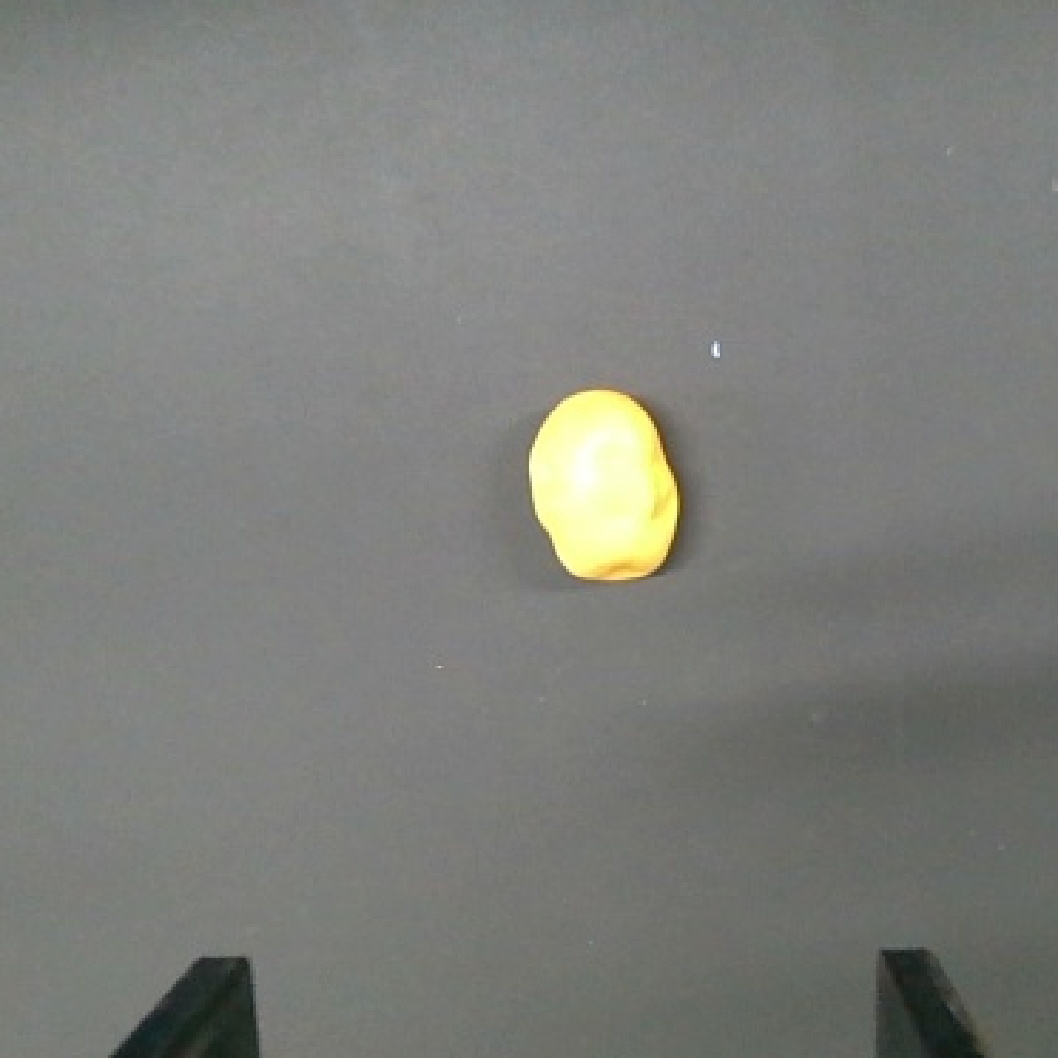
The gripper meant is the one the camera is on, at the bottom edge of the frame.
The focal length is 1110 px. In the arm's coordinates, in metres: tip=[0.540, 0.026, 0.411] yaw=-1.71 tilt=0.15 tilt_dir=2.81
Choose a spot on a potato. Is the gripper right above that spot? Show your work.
Potato: at (607, 487)
Going straight down, the gripper lands at: (639, 563)
Gap right in the picture ≈ -0.014 m
Gap up in the picture ≈ 0.036 m
Picture right, in the arm's axes = (cos(yaw), sin(yaw)) = (cos(-1.71), sin(-1.71)) = (-0.139, -0.990)
Picture up, in the arm's axes = (-sin(yaw), cos(yaw)) = (0.990, -0.139)
Move = gap right × picture right + gap up × picture up = -0.014 × (-0.139, -0.990) + 0.036 × (0.990, -0.139) = (0.038, 0.009) m
New position = tip + move = (0.540, 0.026) + (0.038, 0.009) = (0.578, 0.035) m
Distance to move = √(0.038² + 0.009²) = 0.039 m
Lined up (within 0.02 m)? 0.039 ≥ 0.02, so no
